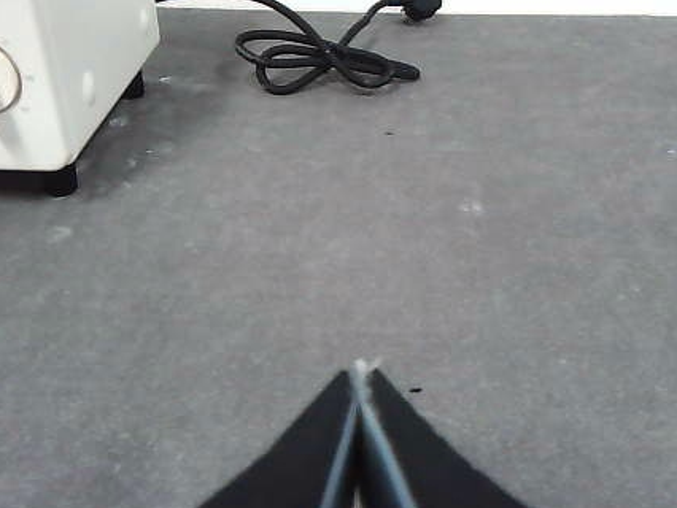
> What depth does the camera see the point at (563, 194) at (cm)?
42.2 cm
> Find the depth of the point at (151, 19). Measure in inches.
20.1 in
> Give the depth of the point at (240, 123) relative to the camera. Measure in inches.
19.6 in
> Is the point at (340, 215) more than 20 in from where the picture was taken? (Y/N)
N
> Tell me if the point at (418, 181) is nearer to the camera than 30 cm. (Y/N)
N
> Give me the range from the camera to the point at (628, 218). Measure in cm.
40.0 cm
